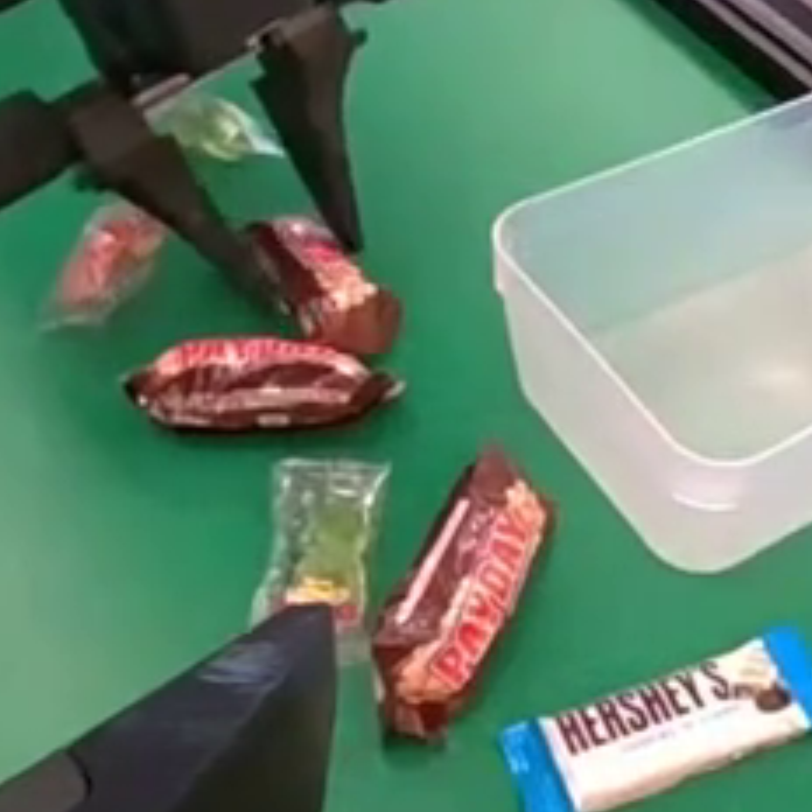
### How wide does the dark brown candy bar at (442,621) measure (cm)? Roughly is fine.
3 cm

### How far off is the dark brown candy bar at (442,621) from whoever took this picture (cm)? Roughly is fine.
32 cm

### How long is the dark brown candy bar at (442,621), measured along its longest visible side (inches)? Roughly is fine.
3 in

